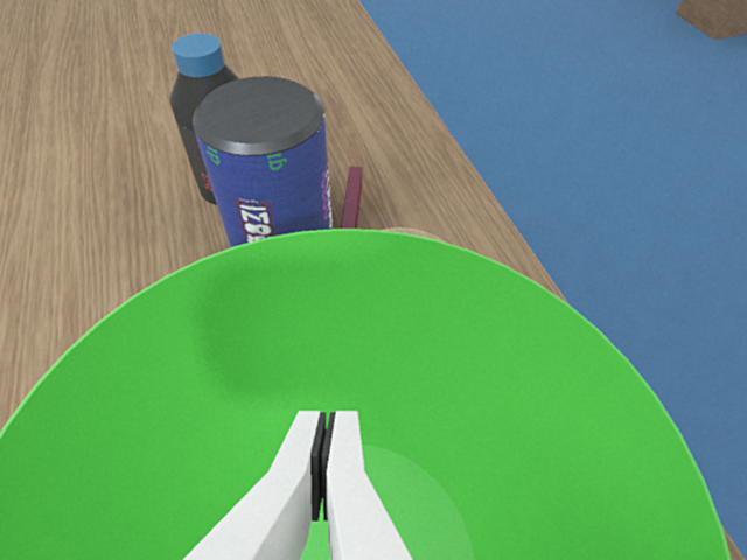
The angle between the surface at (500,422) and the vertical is 31°.
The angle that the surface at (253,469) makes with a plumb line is 42°.
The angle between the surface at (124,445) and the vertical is 25°.
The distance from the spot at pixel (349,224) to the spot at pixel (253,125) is 0.104 m.
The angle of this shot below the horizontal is 52°.
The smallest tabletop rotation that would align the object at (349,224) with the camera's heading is 3°.
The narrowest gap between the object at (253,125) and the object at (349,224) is 0.007 m.
